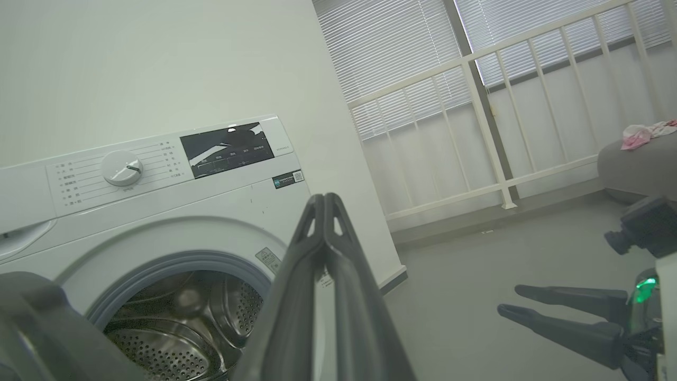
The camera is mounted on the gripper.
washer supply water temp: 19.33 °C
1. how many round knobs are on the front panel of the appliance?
just one
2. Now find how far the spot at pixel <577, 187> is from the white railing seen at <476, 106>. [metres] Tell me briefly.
They're about 0.84 meters apart.
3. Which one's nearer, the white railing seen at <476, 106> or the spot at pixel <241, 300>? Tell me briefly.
The spot at pixel <241, 300> is closer to the camera.
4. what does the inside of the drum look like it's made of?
It looks like shiny perforated metal, probably stainless steel.
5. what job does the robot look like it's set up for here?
Probably laundry, likely loading or unloading the washer.
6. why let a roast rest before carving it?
Resting lets the juices settle so less runs out when you slice it.
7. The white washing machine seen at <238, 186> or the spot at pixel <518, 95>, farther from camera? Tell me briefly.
I'd go with the spot at pixel <518, 95>.
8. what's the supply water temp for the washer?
The supply water is at 19.33 °C.
